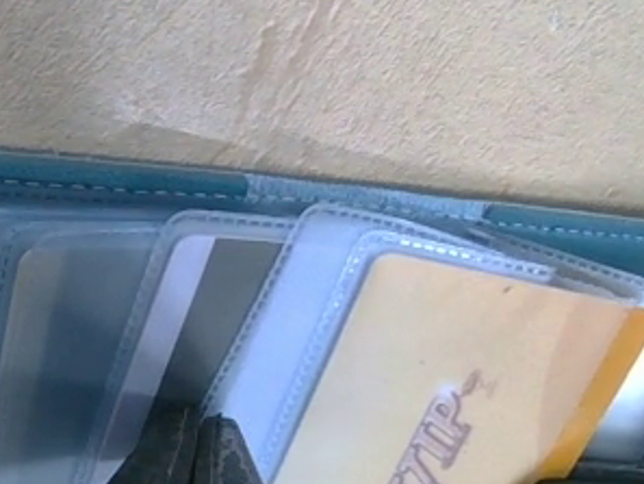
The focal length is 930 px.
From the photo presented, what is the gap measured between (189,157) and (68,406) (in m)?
0.041

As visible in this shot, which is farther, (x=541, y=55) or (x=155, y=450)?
(x=541, y=55)

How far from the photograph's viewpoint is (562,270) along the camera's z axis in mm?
160

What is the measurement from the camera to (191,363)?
14.0 centimetres

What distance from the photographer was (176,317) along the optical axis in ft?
0.441

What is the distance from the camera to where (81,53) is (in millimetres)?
118

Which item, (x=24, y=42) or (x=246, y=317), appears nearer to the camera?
(x=24, y=42)

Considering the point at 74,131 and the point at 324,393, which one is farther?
the point at 324,393

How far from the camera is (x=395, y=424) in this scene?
158 millimetres

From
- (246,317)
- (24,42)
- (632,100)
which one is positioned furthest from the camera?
(632,100)

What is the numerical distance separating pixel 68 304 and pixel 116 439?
1.08 inches

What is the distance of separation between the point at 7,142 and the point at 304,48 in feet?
0.140

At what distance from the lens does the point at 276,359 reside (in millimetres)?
144

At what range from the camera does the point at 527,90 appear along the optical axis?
0.152 m

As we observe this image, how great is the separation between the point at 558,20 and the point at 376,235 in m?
0.044

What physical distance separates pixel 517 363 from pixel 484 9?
0.192ft

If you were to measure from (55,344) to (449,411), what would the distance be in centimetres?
6.9

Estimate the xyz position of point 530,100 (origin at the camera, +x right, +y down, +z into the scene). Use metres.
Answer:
(0.033, -0.022, 0.154)

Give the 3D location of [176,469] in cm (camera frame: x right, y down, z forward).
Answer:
(-1.8, 2.8, 11.4)

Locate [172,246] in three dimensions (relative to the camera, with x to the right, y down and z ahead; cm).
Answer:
(-2.1, 0.1, 12.8)

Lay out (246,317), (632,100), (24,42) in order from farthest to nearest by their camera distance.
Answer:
1. (632,100)
2. (246,317)
3. (24,42)

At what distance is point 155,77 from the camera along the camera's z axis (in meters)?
0.124

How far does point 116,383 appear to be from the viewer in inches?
5.37
